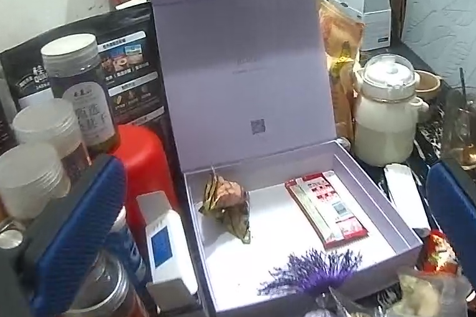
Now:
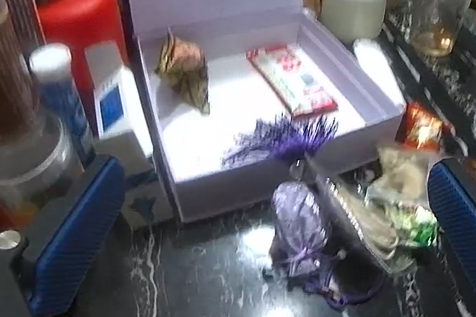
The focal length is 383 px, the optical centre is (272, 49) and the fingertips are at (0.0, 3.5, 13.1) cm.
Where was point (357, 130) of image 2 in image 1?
[378, 263]
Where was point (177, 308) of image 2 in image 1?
out of view
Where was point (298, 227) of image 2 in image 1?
out of view
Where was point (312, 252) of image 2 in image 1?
out of view
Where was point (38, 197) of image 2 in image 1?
out of view
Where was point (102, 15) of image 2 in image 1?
[150, 166]
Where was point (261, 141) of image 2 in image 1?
[293, 273]
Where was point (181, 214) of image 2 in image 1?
out of view
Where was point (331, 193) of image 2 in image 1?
out of view
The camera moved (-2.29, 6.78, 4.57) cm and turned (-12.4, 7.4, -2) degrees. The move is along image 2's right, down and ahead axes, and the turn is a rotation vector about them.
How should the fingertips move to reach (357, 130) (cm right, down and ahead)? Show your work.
Same point in image 1: (378, 263)
Lens distortion: too large to triangulate
Depth by eye ≈ 33.2 cm
Right of the camera ≈ 7.6 cm
Down from the camera ≈ 7.2 cm
From the fingertips = (right, down, depth) - fingertips = (7.6, 7.2, 33.2) - (0.0, 3.5, 13.1) = (7.6, 3.7, 20.1) cm
Is that point where the fingertips would close? no
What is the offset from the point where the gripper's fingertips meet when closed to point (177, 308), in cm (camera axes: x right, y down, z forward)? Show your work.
Same point in image 1: out of view, so can't triangulate
Depth by eye ≈ 23.6 cm
Right of the camera ≈ -7.2 cm
Down from the camera ≈ 19.7 cm
From the fingertips = (right, down, depth) - fingertips = (-7.2, 19.7, 23.6) - (0.0, 3.5, 13.1) = (-7.2, 16.2, 10.5) cm
Is that point where the fingertips would close? no
